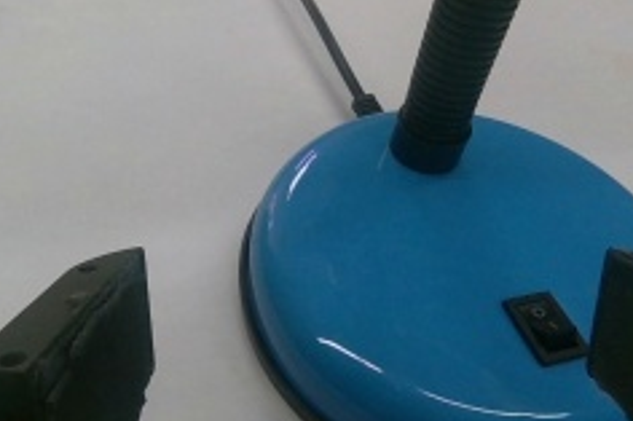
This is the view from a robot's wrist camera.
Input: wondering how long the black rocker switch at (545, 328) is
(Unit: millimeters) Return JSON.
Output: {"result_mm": 20}
